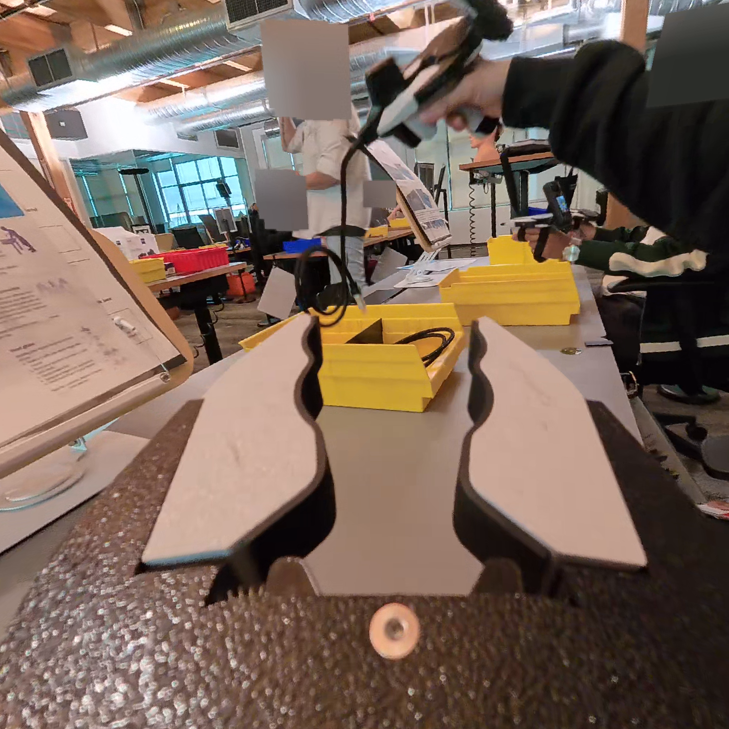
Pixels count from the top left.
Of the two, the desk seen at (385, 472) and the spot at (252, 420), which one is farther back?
The desk seen at (385, 472).

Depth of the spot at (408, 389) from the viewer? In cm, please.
Approx. 53.4 centimetres.

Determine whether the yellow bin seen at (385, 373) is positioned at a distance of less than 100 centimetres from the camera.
Yes.

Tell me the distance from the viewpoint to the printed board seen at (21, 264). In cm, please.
Approx. 46.1 centimetres.

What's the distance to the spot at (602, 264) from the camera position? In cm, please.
Approx. 105.8 centimetres.

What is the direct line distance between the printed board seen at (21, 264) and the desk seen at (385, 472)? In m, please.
Approx. 0.448 metres.

